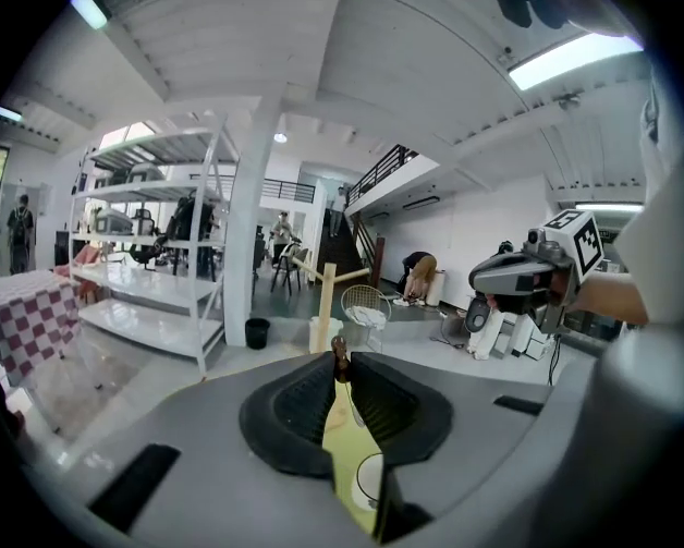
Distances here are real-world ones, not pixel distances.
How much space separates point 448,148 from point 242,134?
568.8 centimetres

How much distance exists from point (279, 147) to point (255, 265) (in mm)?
5945

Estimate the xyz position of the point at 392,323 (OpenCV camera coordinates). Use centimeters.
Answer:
(67.0, 65.1, 207.8)

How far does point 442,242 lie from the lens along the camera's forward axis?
3337 mm

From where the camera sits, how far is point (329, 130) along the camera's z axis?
522.6cm

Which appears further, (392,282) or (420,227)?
(392,282)

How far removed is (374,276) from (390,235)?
2.129 m

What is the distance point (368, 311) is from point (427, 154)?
2179 millimetres

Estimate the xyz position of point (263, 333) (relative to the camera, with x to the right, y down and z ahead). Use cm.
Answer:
(-79.5, 60.8, 151.4)

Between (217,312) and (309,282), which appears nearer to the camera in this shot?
(217,312)

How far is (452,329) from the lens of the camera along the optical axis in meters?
2.340

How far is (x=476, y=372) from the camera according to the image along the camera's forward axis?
1.407 metres

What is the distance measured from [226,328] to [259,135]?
1.904m

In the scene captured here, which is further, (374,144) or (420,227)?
(374,144)

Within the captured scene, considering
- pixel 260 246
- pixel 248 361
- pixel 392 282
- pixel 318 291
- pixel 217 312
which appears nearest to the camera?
pixel 248 361

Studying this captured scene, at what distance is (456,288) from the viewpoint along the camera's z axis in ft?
9.673

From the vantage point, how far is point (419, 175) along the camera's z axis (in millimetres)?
2466

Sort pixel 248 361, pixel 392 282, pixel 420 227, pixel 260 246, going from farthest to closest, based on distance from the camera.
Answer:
pixel 392 282
pixel 420 227
pixel 260 246
pixel 248 361

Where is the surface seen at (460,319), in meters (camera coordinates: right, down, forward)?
(1.970, 0.771, 2.354)

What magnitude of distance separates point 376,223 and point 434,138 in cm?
444.8

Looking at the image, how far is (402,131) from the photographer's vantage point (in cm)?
156.7

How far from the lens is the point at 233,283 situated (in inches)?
53.64

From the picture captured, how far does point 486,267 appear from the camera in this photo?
17.5 centimetres
